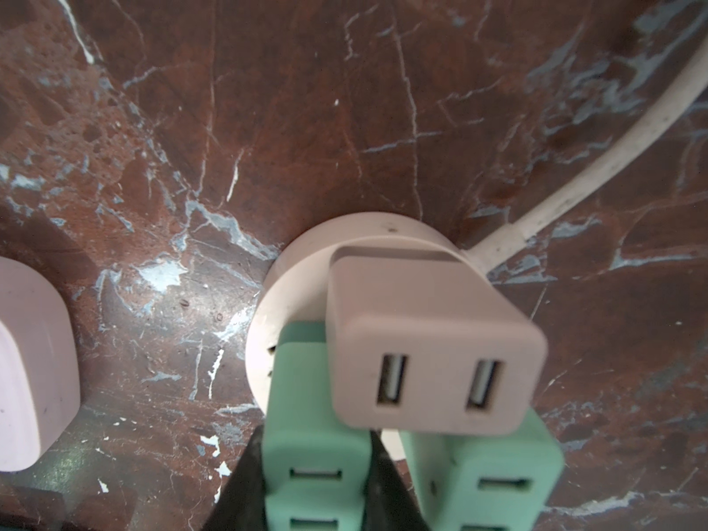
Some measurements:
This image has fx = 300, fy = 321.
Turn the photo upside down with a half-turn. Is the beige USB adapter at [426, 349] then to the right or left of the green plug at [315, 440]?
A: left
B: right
A
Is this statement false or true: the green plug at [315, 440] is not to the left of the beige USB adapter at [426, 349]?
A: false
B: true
A
